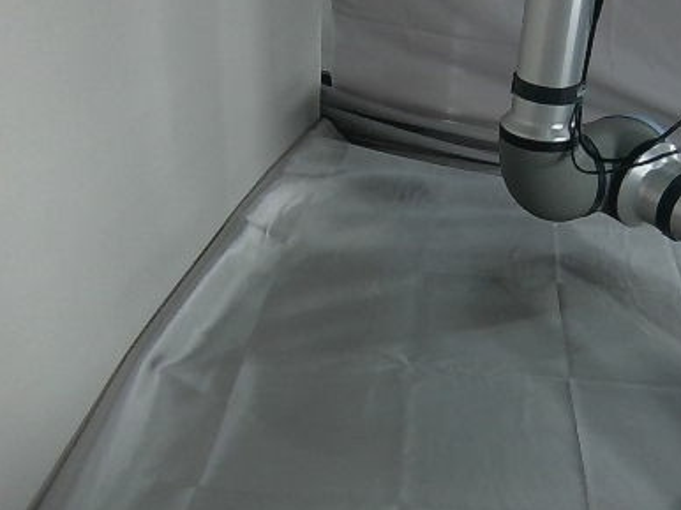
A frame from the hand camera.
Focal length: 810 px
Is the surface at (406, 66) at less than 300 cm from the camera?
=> yes
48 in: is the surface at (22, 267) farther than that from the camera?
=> no
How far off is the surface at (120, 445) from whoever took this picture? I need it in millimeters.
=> The camera is 799 mm from the surface at (120, 445).
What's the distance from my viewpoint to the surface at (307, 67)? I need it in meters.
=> Around 1.353 m.
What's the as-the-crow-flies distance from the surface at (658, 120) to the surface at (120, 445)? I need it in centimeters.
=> About 98.5 cm.
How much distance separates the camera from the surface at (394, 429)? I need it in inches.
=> 33.2 in from the camera.
